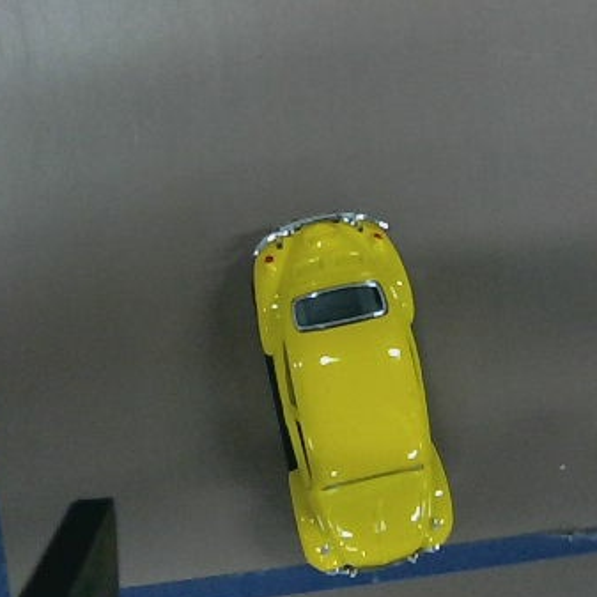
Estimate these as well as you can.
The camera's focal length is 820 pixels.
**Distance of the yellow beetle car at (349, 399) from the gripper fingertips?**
6.9 centimetres, roughly.

